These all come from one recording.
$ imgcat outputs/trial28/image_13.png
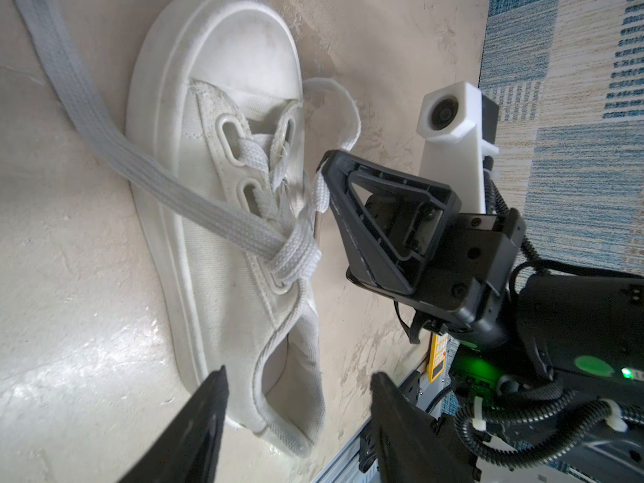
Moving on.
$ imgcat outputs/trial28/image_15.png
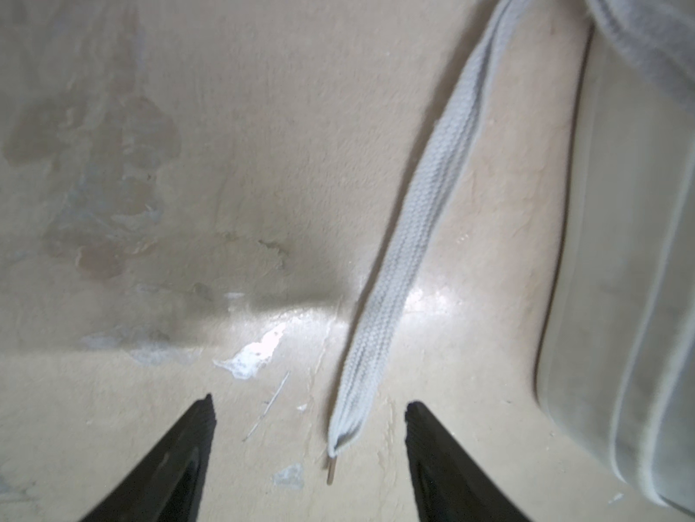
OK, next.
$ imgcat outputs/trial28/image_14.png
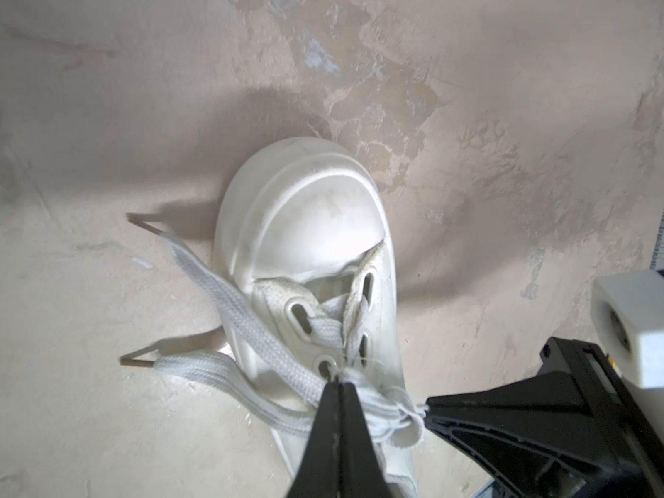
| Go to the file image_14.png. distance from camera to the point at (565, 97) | 24.8 cm. |
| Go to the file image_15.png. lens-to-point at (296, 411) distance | 13.1 cm. |
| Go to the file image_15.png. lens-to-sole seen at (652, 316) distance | 10.9 cm. |
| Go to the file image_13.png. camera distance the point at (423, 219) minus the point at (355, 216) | 2.3 cm. |
